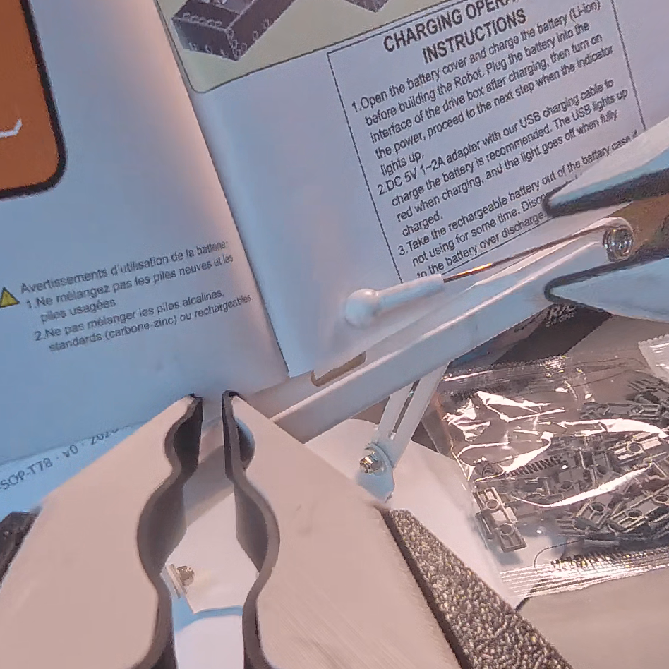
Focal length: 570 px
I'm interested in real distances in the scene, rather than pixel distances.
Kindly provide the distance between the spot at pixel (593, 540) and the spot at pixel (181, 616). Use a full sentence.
distance from the spot at pixel (593, 540) to the spot at pixel (181, 616) is roughly 20.7 centimetres

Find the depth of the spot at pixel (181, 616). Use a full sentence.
The depth of the spot at pixel (181, 616) is 25.2 centimetres.

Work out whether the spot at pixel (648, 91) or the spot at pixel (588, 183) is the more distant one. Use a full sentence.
Of the spot at pixel (648, 91) and the spot at pixel (588, 183), the more remote from the camera is the spot at pixel (648, 91).

